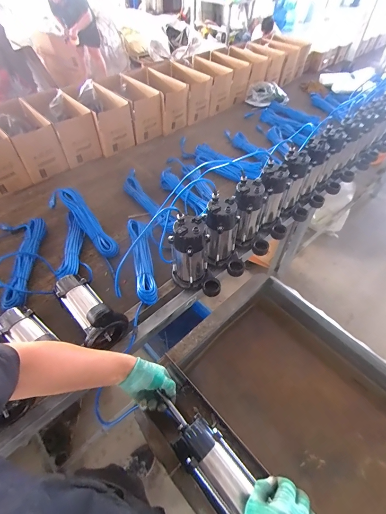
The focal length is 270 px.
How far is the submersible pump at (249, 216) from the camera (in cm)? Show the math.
Opposite edges: (256, 178), (257, 255)
Real span ≈ 25.9 cm
Span in the image = √((257 - 256)² + (255 - 178)²) = 77 px
Distance from the camera = focal length · real span / span in the image = 270 · 25.9 / 77 = 90.8 cm
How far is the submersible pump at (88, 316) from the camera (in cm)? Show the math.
Opposite edges: (55, 283), (119, 341)
Real span ≈ 23.8 cm
Span in the image = √((119 - 55)² + (341 - 283)²) = 86 px
Distance from the camera = focal length · real span / span in the image = 270 · 23.8 / 86 = 74.7 cm
